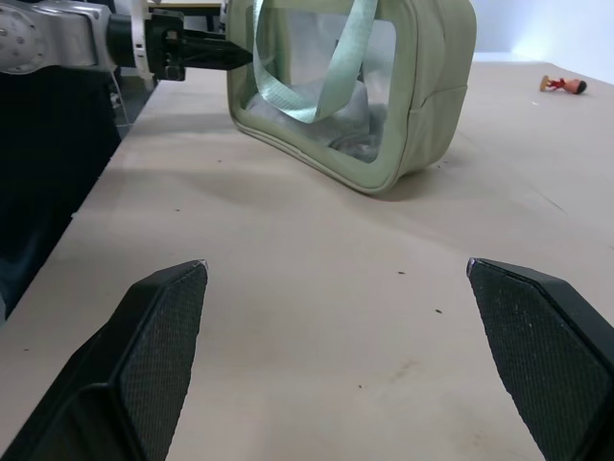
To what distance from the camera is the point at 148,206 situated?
29.8cm

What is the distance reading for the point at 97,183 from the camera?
330 mm

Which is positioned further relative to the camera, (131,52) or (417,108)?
(131,52)

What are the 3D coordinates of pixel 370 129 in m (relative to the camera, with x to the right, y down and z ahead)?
(0.057, -0.086, 0.315)

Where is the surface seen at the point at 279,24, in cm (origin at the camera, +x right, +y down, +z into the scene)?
(-2.2, -19.9, 36.0)

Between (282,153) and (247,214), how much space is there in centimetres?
11.3

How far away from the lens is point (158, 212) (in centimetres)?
29.0

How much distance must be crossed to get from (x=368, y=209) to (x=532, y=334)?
8.93 inches

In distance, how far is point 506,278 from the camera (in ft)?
0.28

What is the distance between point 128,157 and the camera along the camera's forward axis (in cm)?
37.3

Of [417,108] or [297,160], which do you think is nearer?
[417,108]

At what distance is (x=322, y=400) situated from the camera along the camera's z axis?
0.17 metres

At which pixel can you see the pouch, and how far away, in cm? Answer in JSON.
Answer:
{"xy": [385, 96], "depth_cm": 28.6}

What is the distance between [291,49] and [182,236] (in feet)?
0.71

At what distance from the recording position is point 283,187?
0.33m

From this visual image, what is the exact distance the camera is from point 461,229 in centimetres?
27.6

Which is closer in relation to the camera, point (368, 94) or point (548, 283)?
point (548, 283)

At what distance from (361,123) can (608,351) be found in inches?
10.76
